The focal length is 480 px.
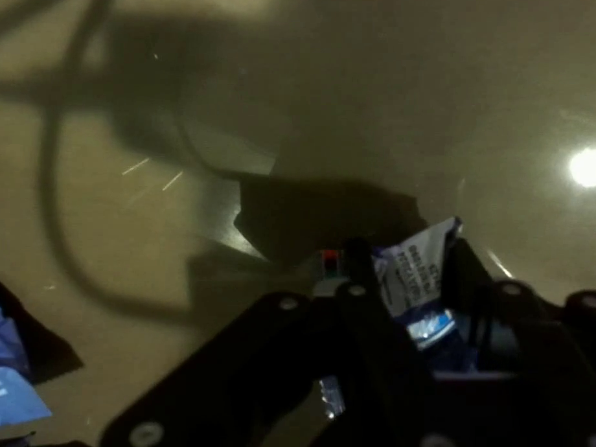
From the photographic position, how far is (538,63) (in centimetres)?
16.0

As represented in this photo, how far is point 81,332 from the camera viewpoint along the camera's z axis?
0.189 meters

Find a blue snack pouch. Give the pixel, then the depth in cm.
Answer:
(414, 282), 15.5 cm

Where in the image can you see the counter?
(521, 88)

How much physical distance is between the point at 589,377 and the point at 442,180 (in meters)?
0.099

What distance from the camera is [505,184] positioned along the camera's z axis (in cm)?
17.3

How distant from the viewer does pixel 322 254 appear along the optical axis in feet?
0.578

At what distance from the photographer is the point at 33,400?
16.0 centimetres

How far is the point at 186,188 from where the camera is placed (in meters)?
0.172

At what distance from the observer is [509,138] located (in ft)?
0.552

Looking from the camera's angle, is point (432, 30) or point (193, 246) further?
point (193, 246)

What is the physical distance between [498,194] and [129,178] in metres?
0.135

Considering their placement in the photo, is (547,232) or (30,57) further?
(547,232)

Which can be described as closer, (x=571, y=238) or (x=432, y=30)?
(x=432, y=30)

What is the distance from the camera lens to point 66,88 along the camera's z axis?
162 mm

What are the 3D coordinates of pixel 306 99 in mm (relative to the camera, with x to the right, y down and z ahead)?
(3, -43, 164)

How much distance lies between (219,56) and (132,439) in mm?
120

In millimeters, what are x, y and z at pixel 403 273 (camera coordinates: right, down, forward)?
(35, 16, 155)

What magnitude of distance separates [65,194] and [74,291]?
0.124ft
